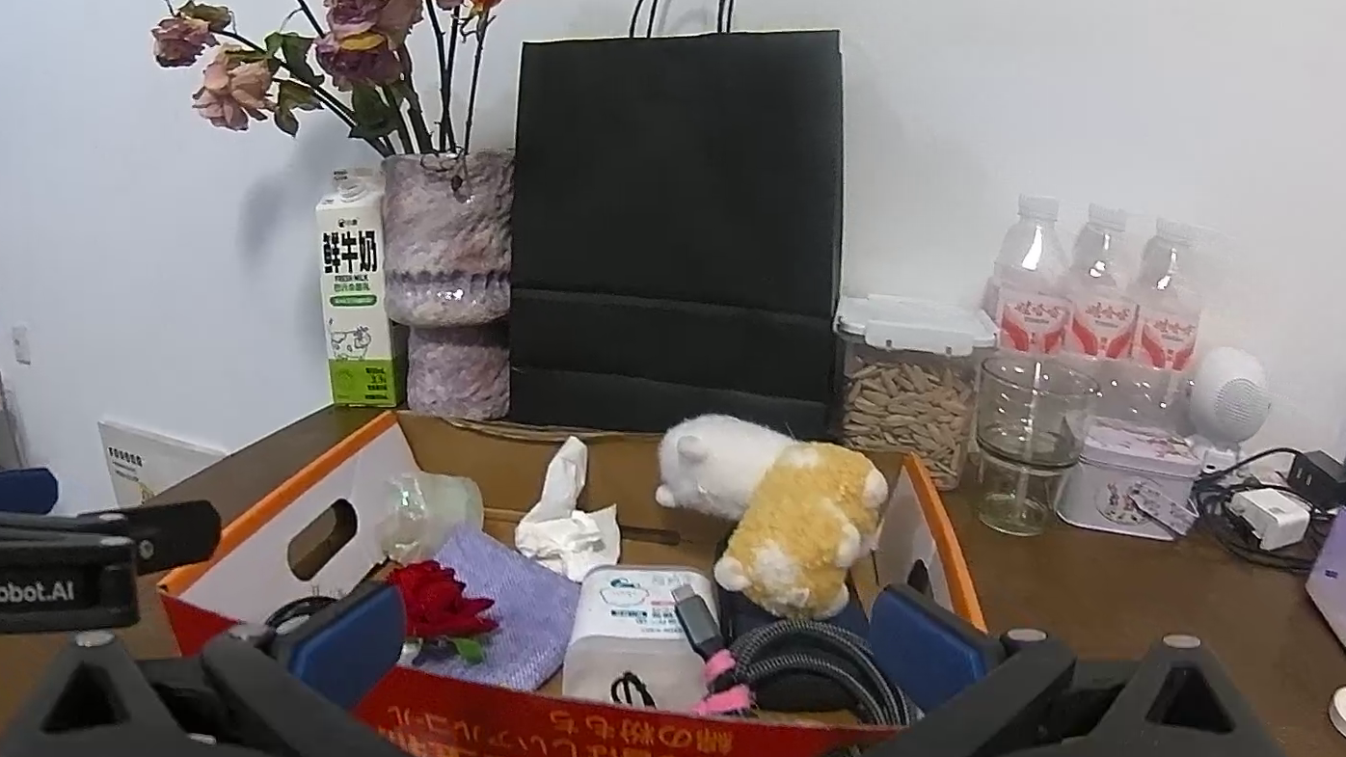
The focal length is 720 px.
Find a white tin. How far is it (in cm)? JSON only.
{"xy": [635, 630], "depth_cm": 28.8}
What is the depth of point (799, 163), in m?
0.461
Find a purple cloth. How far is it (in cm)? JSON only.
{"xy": [515, 591], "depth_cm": 35.7}
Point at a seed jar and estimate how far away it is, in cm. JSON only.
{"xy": [910, 389], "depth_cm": 49.2}
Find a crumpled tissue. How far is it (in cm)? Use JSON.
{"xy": [568, 519], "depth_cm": 41.5}
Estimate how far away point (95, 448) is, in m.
1.109
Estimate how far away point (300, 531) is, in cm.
34.8
